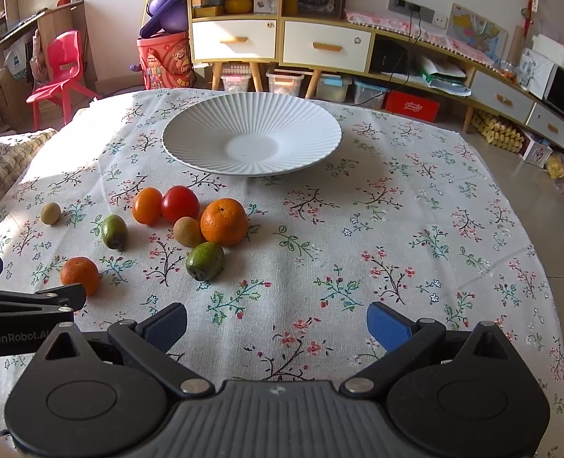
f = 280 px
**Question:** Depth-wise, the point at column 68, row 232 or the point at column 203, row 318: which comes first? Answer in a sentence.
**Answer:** I'd say the point at column 203, row 318.

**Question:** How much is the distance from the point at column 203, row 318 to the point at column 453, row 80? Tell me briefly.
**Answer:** Around 1.445 meters, point to point.

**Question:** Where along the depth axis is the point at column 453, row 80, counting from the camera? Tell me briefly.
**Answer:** Estimated at 1.018 meters.

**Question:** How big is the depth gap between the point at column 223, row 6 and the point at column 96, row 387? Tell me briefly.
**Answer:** Just about 0.912 meters.

